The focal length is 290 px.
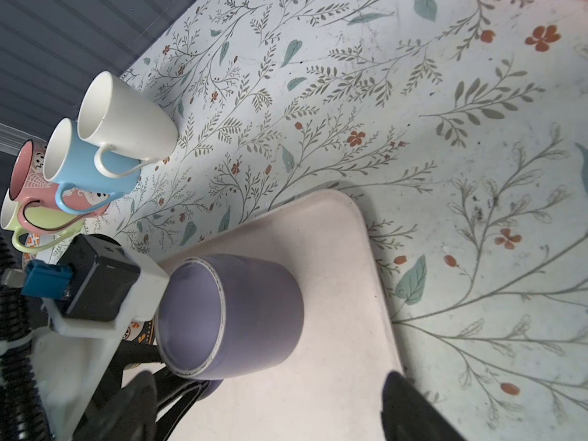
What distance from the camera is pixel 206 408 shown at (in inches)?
10.95

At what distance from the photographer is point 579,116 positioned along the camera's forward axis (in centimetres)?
18.6

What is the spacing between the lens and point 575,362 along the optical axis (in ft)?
0.547

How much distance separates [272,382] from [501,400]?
156 mm

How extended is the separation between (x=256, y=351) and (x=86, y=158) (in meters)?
0.333

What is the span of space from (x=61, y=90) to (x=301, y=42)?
612 mm

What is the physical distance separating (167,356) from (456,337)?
18.7 cm

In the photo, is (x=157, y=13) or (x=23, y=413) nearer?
(x=23, y=413)

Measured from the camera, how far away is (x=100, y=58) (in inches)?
21.99

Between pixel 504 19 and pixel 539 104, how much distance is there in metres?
0.066

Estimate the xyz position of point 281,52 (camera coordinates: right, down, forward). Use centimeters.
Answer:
(-1.6, -17.5, 32.7)

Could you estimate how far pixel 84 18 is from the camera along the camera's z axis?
48.4 cm

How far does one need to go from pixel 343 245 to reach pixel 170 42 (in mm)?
444

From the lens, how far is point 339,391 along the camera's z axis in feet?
0.720

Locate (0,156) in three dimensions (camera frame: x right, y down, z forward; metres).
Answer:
(-0.747, -0.152, 0.682)

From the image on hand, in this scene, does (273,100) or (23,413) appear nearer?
(23,413)

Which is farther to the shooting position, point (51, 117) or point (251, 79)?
point (51, 117)

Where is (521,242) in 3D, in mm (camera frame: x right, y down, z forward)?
(133, 12, 188)

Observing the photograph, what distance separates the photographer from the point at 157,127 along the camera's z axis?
36.6 centimetres

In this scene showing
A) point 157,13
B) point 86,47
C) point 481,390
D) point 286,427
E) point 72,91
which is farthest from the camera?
point 72,91

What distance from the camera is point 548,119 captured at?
7.62 inches

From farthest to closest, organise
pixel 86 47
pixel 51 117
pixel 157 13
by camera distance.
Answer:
1. pixel 51 117
2. pixel 86 47
3. pixel 157 13

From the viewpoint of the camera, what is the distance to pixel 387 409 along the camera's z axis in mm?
95
